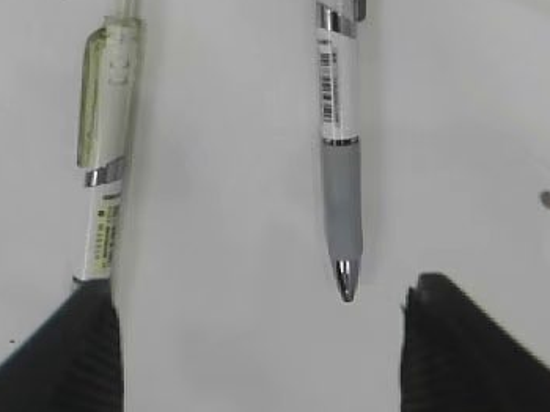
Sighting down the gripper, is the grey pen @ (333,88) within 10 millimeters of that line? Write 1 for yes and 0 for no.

0

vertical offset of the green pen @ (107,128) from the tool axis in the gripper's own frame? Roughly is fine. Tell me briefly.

Shift 20 millimeters down.

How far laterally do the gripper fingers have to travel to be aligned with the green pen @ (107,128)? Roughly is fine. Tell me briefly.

43 millimeters left.

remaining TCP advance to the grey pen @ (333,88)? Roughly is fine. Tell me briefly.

It's 114 millimeters.

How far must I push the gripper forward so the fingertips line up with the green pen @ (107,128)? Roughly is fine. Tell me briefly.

Roughly 114 millimeters.

